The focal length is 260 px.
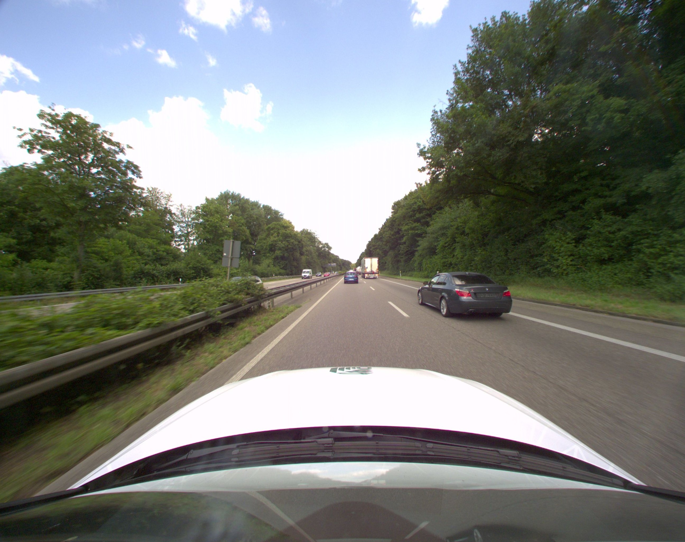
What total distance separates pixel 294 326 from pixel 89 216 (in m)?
20.3

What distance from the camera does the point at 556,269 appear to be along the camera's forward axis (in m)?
14.3

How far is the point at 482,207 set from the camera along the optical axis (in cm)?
2704

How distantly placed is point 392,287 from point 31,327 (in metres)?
21.0

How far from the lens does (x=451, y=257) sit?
95.7 ft

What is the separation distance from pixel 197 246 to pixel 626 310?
6383 centimetres

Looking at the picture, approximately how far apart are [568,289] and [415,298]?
7.57 m

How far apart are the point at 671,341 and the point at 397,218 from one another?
44542 mm

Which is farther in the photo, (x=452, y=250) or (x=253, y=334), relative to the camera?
(x=452, y=250)

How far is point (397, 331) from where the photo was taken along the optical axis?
6280mm

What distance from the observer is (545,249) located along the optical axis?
15.0 m

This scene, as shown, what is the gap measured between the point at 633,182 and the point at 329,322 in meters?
15.2

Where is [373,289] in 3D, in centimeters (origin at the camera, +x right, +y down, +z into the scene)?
(204, 155, 2039)

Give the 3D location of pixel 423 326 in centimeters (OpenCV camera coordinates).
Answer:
(205, 151, 689)

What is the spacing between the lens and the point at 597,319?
7359 mm

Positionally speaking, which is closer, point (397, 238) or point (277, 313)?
point (277, 313)

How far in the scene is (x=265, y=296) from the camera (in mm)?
9254

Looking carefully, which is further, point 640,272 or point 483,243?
point 483,243

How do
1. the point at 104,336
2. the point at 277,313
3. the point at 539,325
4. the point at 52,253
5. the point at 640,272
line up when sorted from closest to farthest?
the point at 104,336, the point at 539,325, the point at 277,313, the point at 640,272, the point at 52,253

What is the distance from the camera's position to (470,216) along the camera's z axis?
29334 millimetres

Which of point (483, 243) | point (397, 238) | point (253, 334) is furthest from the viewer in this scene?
point (397, 238)

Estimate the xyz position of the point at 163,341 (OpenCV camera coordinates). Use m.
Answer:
(-2.95, 1.14, 4.11)

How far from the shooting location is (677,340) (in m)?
5.20
